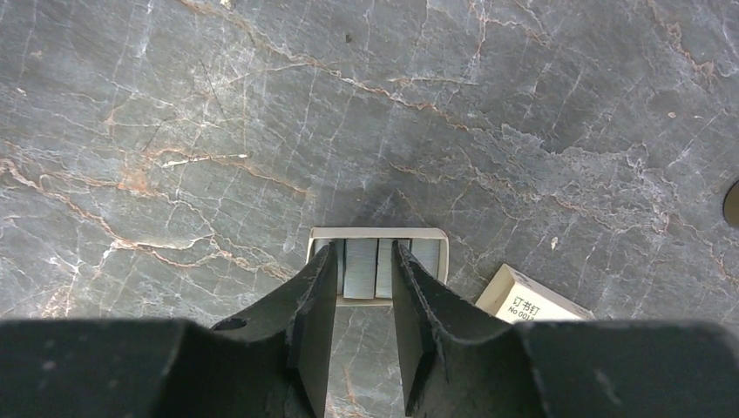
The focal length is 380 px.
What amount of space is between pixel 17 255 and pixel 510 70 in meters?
0.21

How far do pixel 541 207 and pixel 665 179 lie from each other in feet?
0.20

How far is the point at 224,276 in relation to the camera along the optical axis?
0.527 feet

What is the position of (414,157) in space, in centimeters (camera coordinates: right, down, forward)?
(1.9, -2.2, 15.6)

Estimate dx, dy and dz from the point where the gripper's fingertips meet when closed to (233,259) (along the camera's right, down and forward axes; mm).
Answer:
(-55, 4, 10)

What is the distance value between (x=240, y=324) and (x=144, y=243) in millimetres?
105

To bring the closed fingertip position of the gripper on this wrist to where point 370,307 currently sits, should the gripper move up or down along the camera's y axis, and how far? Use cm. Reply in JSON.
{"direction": "down", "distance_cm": 2.8}

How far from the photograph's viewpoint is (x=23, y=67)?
13.5cm

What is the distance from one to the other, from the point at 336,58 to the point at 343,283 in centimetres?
9.0

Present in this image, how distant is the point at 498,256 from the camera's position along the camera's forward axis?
171 millimetres

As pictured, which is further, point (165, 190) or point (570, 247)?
point (570, 247)

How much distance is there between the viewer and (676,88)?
160 millimetres

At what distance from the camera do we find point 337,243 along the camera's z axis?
0.15 meters

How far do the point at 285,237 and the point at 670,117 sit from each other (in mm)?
175

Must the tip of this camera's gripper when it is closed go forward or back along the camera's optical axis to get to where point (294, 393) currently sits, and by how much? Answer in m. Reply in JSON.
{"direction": "back", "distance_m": 0.084}

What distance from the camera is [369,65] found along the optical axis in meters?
0.15

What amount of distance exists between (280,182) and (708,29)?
188 millimetres

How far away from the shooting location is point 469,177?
161 millimetres

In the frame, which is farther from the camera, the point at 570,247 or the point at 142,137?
the point at 570,247

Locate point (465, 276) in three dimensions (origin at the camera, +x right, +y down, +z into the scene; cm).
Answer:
(4.5, 3.0, 17.2)

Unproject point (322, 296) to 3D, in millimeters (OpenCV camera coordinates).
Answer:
(-12, 22, 98)

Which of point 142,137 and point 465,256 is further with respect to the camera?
point 465,256

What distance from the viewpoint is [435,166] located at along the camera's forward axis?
158 mm

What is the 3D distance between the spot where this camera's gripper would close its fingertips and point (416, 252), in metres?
0.03

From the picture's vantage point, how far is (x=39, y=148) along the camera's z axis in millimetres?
142
